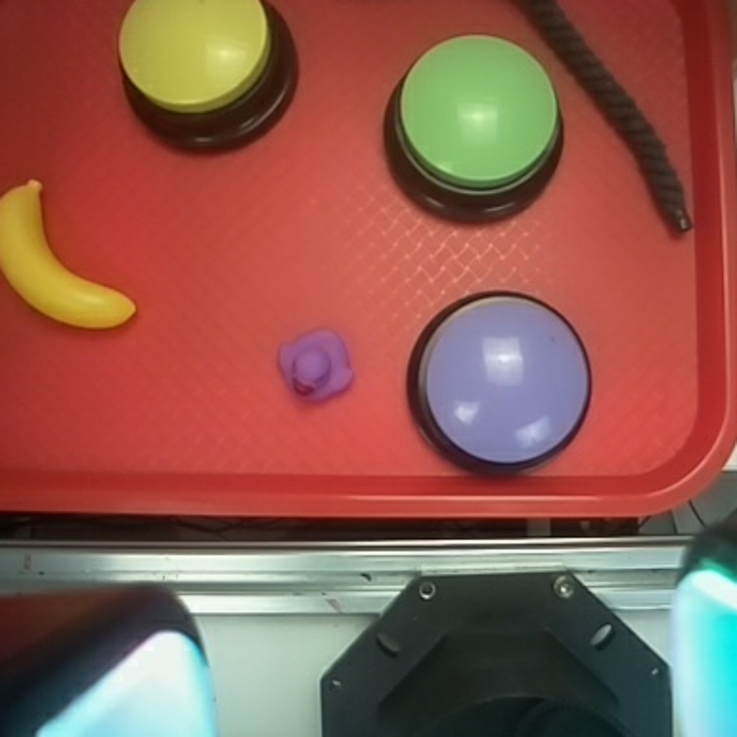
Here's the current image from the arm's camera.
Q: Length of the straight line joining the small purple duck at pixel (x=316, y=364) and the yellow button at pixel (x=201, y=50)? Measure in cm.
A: Around 15.3 centimeters
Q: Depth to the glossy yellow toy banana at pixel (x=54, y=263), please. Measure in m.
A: Around 0.293 meters
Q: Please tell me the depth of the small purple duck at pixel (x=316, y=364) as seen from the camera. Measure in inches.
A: Around 11.4 inches
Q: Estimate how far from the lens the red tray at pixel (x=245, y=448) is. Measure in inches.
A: Around 11.8 inches
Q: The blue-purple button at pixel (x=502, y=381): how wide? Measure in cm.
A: Around 7.5 centimeters
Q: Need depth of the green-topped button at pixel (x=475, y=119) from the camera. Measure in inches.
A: Around 11.1 inches
